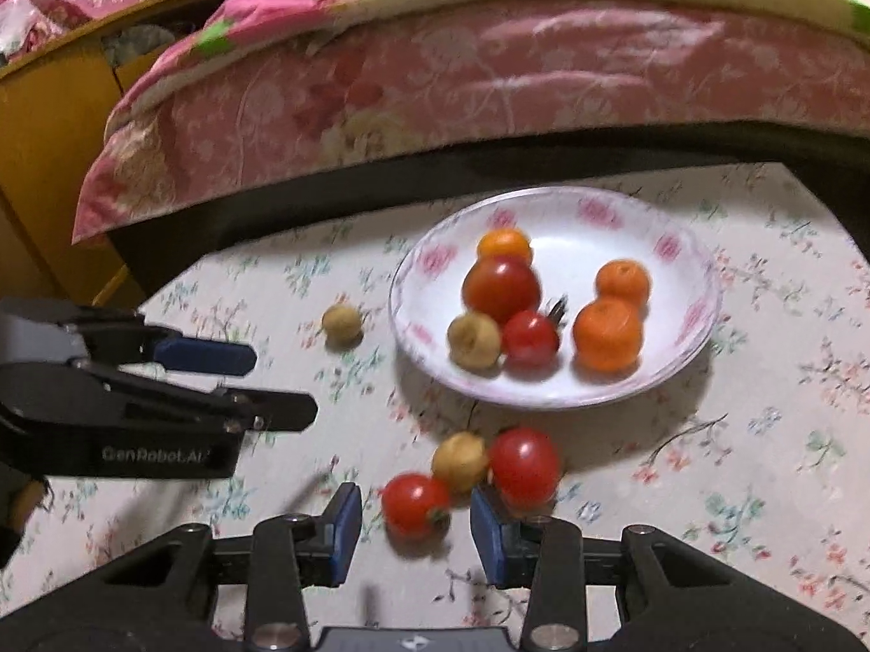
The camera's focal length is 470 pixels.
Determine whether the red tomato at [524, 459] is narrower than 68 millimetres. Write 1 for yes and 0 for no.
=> 1
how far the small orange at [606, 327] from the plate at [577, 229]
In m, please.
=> approx 0.113 metres
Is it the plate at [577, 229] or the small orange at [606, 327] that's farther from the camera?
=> It's the plate.
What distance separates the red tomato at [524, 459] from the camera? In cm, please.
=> It's 18.8 centimetres away.
